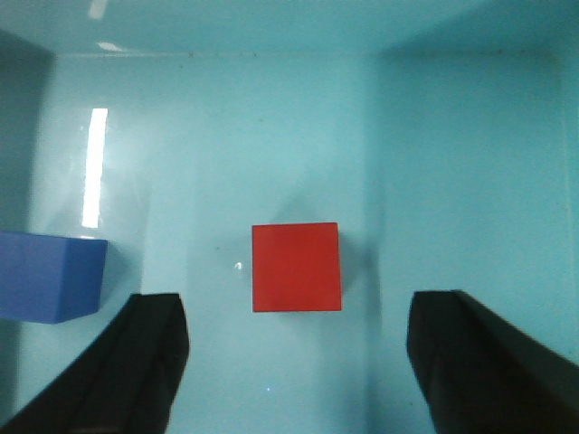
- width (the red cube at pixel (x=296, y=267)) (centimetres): 3.5
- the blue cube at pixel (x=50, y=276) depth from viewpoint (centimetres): 18.5
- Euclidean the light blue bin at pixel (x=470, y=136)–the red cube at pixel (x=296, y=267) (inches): 4.4
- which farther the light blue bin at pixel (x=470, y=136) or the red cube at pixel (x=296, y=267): light blue bin
